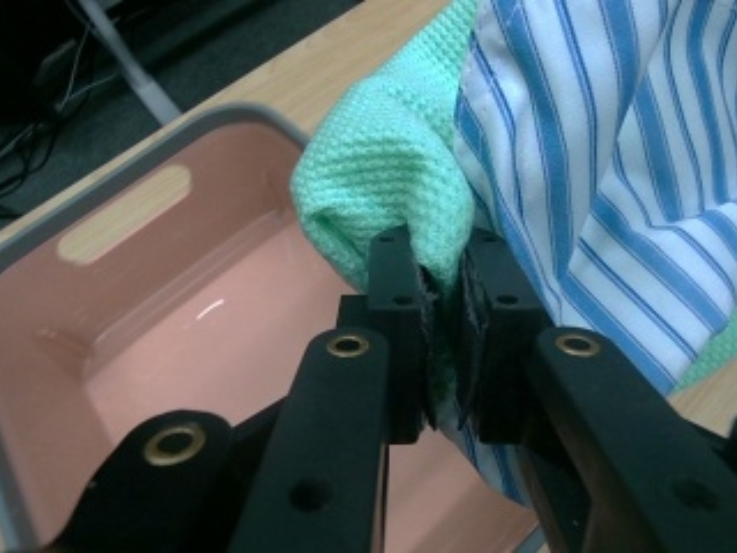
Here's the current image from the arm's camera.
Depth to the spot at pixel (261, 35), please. It's roughly 164 cm from the lens.
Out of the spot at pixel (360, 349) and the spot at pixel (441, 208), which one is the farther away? The spot at pixel (441, 208), I'd say.
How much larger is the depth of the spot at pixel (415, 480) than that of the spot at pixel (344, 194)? The spot at pixel (415, 480) sits 14 cm further back.
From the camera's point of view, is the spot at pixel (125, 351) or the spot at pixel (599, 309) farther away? The spot at pixel (125, 351) is the farther one.
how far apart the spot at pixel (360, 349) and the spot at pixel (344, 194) approx 4 cm
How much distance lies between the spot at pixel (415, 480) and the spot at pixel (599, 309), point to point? approx 16 cm
